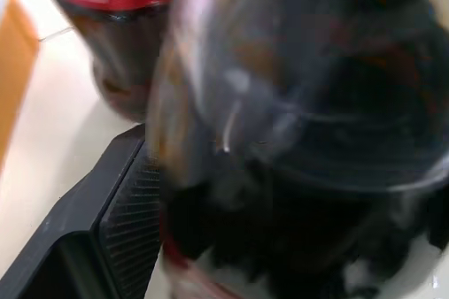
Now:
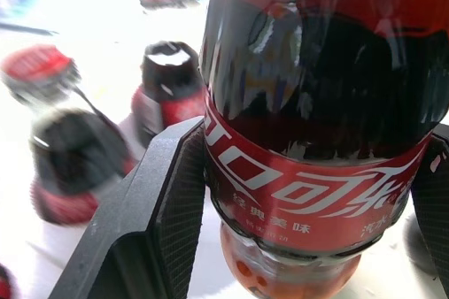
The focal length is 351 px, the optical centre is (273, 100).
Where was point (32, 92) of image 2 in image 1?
out of view
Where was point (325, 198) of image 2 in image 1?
out of view
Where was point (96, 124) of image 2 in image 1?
out of view
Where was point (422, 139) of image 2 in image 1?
on the gripper
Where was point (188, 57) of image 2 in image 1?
out of view
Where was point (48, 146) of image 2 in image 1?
out of view
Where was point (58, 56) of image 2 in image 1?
out of view
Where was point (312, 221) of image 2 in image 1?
out of view
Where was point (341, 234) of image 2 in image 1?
out of view
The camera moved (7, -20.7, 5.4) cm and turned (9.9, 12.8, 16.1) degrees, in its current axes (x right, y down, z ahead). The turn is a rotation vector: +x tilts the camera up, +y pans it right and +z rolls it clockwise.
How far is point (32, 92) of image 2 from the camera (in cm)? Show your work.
Match in image 1: out of view, so can't triangulate
Depth by eye ≈ 15.7 cm
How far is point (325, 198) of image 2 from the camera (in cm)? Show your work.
Match in image 1: out of view, so can't triangulate
Depth by eye ≈ 6.6 cm
